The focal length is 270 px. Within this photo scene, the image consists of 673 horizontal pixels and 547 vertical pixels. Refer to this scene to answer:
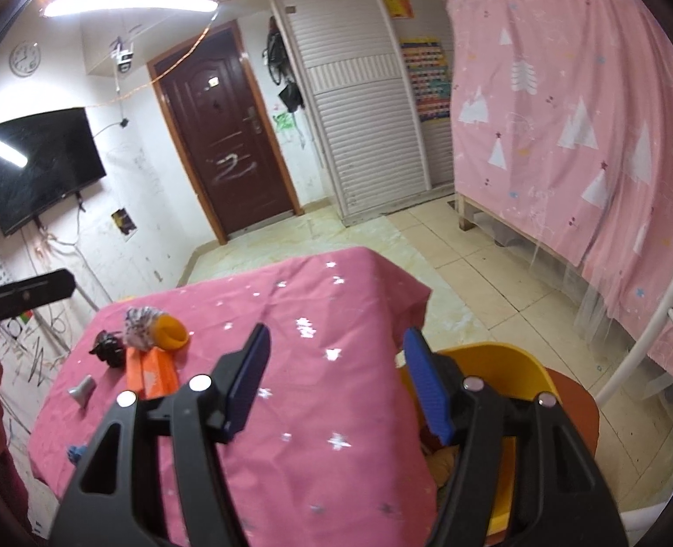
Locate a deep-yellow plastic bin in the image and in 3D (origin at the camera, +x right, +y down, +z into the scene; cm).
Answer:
[516,372], at (22.7, 12.6, 26.8)

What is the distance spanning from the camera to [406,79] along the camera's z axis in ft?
4.943

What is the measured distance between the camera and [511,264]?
48.16 inches

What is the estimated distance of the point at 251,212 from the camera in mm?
2485

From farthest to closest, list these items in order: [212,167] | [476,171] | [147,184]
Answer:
[212,167] > [147,184] > [476,171]

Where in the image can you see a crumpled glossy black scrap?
[108, 348]

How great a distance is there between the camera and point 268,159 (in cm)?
224.6

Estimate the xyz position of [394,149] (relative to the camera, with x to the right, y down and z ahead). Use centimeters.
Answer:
(42.8, -90.4, 179.3)

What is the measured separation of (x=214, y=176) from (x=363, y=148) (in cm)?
141.9

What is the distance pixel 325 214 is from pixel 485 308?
1.675 metres

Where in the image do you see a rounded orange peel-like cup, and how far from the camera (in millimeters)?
(171, 332), 256 millimeters

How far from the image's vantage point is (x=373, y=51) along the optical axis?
1367 millimetres

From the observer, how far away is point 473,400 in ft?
0.215

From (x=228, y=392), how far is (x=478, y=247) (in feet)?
5.307

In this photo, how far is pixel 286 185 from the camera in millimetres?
2373

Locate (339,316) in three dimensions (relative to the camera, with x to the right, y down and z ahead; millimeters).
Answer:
(3, 39, 243)

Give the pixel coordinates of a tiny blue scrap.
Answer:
(75, 453)

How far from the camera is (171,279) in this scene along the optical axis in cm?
191.2

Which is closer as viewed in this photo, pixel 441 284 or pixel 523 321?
pixel 523 321

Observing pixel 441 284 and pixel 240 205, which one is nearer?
pixel 441 284

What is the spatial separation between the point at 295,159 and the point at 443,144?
4.276ft
